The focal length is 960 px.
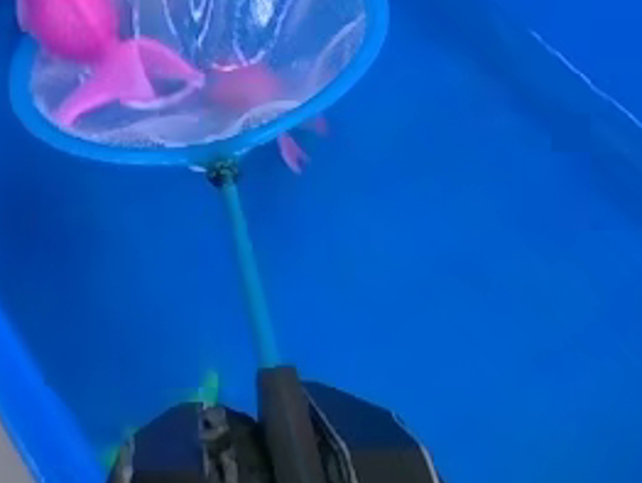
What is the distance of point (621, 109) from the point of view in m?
0.269

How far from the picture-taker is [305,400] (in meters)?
0.081

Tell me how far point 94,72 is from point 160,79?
0.048 ft

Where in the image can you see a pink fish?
(69, 8)

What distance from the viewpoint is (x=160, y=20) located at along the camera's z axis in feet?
0.660

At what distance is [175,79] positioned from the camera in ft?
0.647

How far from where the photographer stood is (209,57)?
0.649ft

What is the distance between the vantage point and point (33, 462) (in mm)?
141

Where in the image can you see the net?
(192, 50)

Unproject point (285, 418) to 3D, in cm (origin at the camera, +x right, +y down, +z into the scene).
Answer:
(-0.3, 1.4, 7.8)

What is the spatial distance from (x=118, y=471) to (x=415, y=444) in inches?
0.90

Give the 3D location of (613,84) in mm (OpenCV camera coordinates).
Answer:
(76, -40, 269)

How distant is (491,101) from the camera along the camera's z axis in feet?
0.888

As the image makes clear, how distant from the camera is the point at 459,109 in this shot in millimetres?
268

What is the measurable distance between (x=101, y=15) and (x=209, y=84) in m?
0.029
